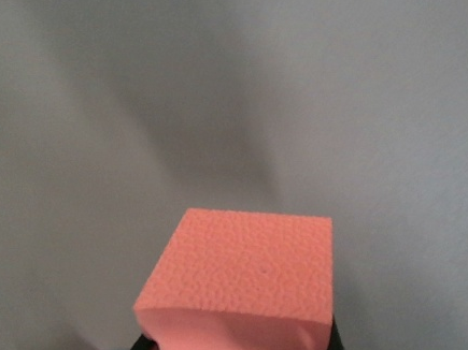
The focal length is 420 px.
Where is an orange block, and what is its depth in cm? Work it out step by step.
Location: (236, 300)
Opposite edges: (140, 324), (330, 324)
Span in pixels = 330 - 140 = 190 px
Actual span ≈ 5.6 cm
Distance = focal length * actual span / span in pixels = 420 * 5.6 / 190 = 12.4 cm
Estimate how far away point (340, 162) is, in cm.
27.6
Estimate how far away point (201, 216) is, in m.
0.158
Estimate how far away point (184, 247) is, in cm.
14.2
